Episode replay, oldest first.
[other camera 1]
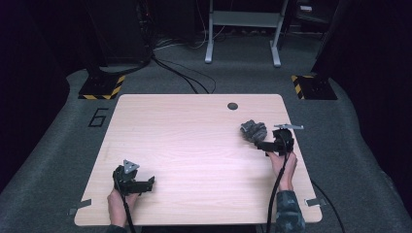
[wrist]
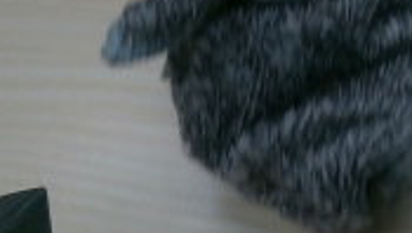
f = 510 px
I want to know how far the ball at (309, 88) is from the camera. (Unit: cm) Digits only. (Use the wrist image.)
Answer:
15.4
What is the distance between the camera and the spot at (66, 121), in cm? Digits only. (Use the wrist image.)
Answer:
24.1
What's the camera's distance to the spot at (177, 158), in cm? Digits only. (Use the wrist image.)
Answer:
21.1
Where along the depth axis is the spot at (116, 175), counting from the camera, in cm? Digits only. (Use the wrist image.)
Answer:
21.4
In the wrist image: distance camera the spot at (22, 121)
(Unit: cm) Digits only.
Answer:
24.9
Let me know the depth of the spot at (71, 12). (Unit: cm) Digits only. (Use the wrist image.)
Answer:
28.7
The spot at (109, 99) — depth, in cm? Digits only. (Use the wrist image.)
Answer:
24.1
